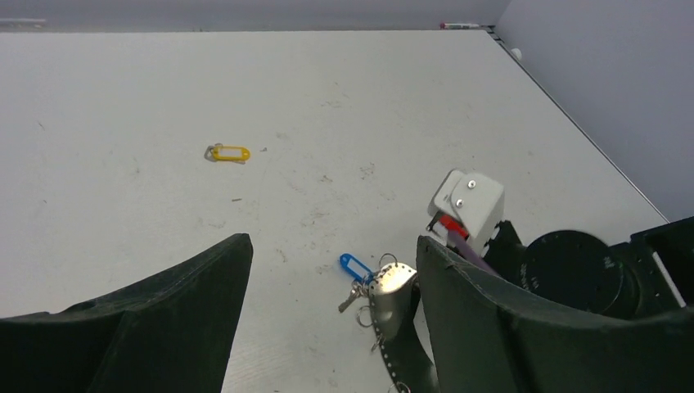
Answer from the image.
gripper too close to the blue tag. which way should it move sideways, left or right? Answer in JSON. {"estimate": "left"}
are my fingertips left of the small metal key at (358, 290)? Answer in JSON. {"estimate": true}
